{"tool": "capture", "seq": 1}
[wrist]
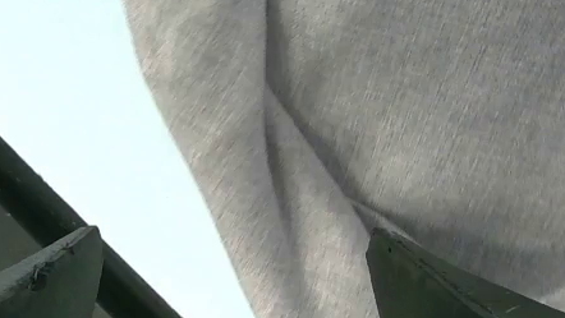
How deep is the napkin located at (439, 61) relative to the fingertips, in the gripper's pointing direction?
6.5 cm

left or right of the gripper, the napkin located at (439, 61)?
right

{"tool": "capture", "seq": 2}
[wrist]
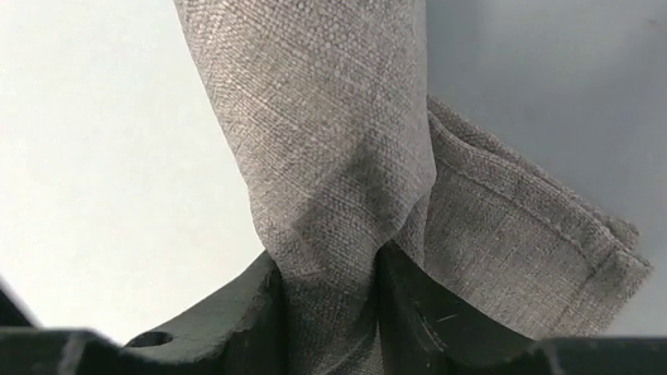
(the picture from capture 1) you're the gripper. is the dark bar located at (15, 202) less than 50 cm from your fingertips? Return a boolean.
true

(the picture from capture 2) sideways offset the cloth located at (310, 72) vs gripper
left by 0.4 cm

